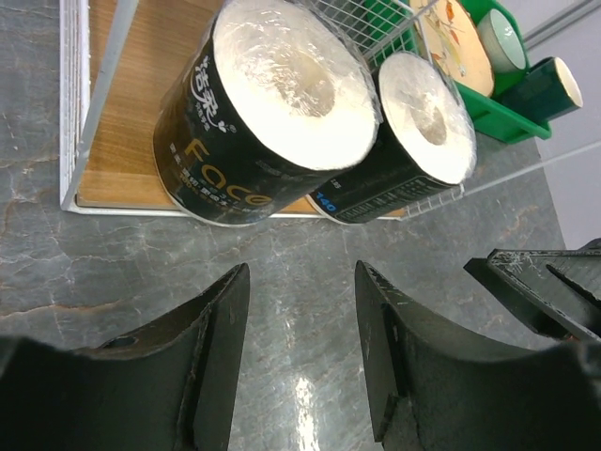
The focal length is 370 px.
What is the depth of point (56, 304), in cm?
19.6
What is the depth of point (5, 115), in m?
0.205
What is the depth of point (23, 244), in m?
0.194
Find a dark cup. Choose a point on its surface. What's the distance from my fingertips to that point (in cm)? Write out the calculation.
Where the fingertips would meet: at (301, 273), depth: about 14.9 cm
Dark cup: at (547, 93), depth: about 53.7 cm
Forward = object depth - fingertip depth = 53.7 - 14.9 = 38.8 cm
Right of the fingertips: about 35.9 cm
Down from the fingertips: about -21.6 cm
Straight-line distance = sqrt(forward^2 + right^2 + down^2) = sqrt(38.8^2 + 35.9^2 + (-21.6)^2) = 57.1 cm
